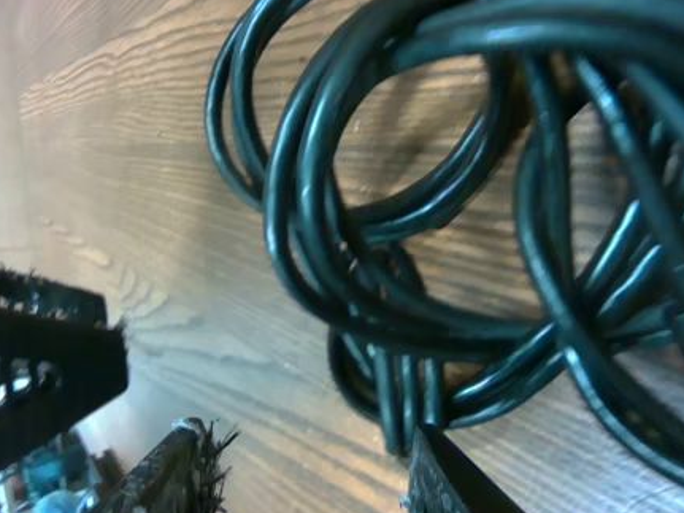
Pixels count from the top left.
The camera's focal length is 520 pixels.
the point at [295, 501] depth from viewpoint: 21.7 cm
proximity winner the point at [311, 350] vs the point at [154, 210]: the point at [311, 350]
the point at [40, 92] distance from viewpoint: 57.5 cm
